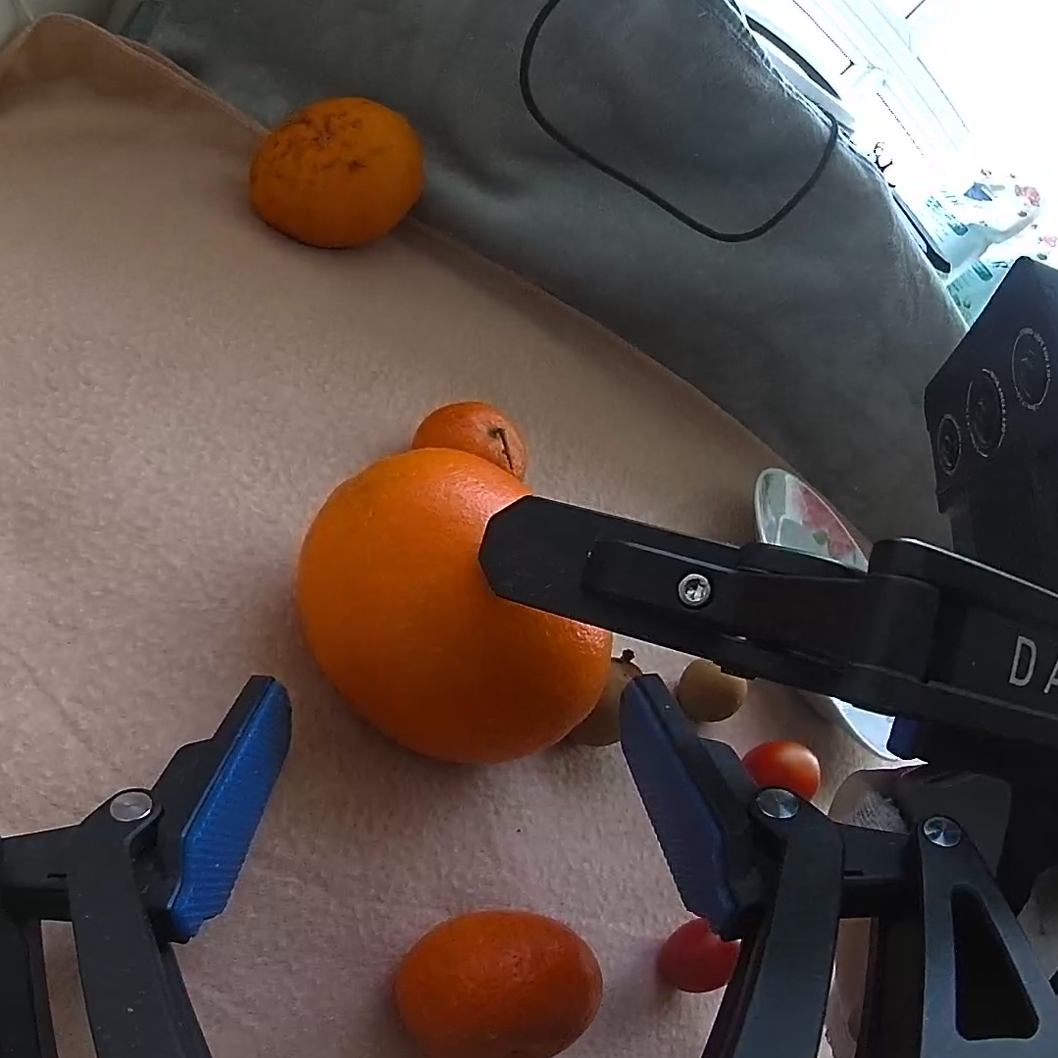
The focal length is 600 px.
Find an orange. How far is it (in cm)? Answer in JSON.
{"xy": [461, 674], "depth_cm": 11.2}
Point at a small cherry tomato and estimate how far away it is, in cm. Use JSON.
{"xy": [782, 763], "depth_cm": 18.6}
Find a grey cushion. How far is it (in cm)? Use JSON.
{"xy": [635, 59], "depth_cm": 19.7}
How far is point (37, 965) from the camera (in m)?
0.05
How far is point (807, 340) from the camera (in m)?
0.29
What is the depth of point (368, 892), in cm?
11.1
